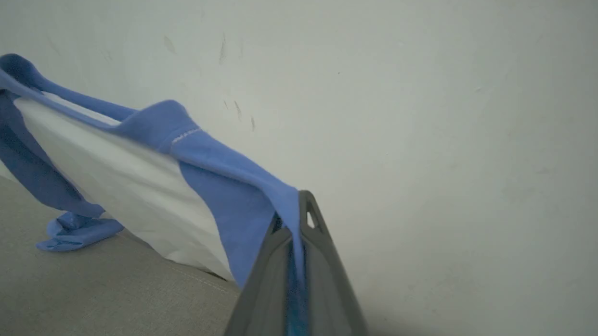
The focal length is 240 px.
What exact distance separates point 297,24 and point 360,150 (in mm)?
125

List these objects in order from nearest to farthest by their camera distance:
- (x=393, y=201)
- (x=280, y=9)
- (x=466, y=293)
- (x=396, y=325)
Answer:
(x=280, y=9) → (x=393, y=201) → (x=466, y=293) → (x=396, y=325)

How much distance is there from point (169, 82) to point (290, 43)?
14.0 centimetres

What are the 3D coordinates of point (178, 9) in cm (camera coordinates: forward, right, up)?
(20.3, -10.6, 14.0)

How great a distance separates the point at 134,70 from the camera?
0.820 feet

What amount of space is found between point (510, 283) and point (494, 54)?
28.4 cm

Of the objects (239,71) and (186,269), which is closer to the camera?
(239,71)

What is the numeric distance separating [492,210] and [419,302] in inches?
7.74

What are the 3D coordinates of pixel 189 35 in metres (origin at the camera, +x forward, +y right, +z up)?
(0.214, -0.101, 0.122)

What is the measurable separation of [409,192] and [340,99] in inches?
4.87

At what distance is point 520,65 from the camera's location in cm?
16.5

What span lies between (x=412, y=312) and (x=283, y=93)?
15.23 inches

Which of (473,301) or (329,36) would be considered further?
(473,301)

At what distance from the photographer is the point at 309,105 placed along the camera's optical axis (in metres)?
0.223

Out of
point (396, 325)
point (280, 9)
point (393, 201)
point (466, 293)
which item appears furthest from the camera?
point (396, 325)

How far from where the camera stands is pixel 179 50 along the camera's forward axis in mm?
224

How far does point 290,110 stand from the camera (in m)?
0.230

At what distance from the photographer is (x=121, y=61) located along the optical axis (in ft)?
0.812

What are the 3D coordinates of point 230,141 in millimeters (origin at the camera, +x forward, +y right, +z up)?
(271, -78, 31)

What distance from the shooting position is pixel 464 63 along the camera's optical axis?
0.569ft

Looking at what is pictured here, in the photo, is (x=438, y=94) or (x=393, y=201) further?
(x=393, y=201)

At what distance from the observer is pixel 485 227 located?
0.248 m

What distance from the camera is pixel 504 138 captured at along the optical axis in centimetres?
19.5
